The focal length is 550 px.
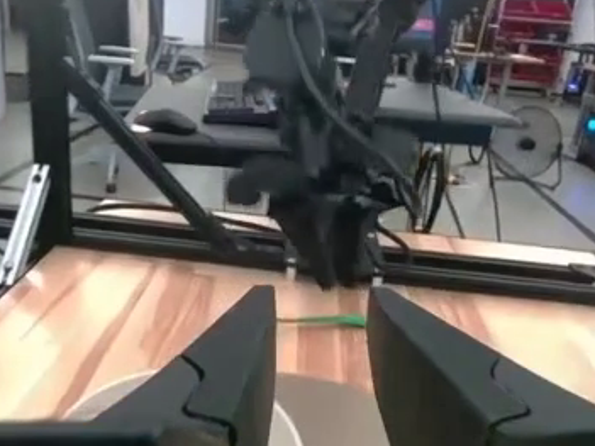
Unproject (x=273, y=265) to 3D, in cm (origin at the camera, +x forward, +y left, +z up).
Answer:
(70.7, 3.1, -5.4)

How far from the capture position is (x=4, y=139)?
380.9cm

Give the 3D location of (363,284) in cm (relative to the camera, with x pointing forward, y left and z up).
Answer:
(69.6, -8.2, -7.6)

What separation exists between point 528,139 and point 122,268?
12.304 feet

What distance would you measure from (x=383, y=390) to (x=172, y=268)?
0.613m

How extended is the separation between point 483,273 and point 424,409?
68.7cm

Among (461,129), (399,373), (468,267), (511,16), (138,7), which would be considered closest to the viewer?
(399,373)

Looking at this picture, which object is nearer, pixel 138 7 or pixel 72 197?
pixel 72 197

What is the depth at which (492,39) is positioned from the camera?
15.681ft

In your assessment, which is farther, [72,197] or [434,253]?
[434,253]

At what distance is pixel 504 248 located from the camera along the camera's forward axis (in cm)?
81.9

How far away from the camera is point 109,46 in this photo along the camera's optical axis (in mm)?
3645

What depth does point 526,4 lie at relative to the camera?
4696mm

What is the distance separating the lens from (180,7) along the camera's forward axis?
4478 mm

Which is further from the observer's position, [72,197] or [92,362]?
[72,197]

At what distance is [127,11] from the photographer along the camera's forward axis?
11.859 ft

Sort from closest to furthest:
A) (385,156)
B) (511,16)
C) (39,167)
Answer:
(385,156) < (39,167) < (511,16)

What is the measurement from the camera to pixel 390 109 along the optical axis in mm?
1090

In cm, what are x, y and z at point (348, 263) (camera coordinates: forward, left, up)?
(49.9, -4.5, -3.7)

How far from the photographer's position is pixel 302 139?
0.467 metres

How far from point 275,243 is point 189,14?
13.929 feet

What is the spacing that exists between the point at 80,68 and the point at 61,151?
10.4cm

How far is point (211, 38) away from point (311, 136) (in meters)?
4.432
